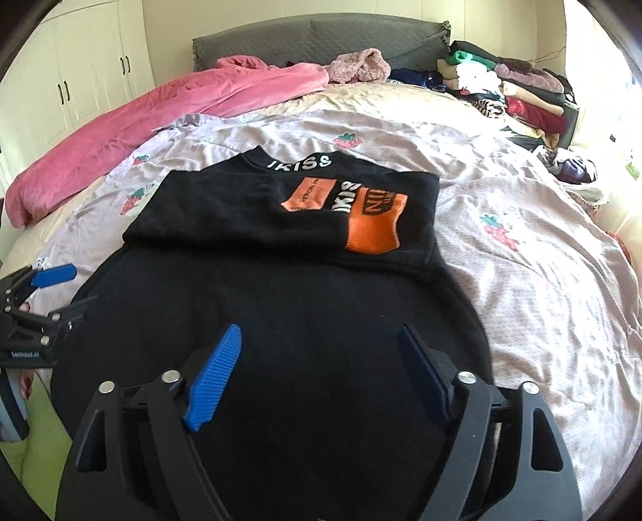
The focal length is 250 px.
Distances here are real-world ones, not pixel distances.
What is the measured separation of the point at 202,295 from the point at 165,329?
0.045 metres

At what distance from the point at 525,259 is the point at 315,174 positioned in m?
0.279

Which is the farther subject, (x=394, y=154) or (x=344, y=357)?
(x=394, y=154)

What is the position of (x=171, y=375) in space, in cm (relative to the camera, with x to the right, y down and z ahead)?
(-5.1, 3.9, 6.8)

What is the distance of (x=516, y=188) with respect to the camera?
28.7 centimetres

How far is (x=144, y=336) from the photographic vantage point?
167 millimetres

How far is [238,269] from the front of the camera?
21.0 centimetres

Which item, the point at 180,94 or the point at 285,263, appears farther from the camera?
the point at 180,94

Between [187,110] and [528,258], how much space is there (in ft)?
3.289

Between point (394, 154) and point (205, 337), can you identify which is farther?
point (394, 154)

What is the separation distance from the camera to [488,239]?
227 millimetres

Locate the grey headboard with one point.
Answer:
(321, 36)

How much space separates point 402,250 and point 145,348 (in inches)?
9.42

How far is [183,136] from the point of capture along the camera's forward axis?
1.971ft

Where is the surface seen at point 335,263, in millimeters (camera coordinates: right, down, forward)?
(14, 1, 208)

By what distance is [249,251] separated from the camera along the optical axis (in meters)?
0.217

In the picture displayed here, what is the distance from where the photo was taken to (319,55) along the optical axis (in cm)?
140.4

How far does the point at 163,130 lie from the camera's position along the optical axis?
1.999 feet

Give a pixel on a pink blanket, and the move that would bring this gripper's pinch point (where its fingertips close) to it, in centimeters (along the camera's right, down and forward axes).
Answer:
(140,120), offset (-66.1, -56.6, 48.5)
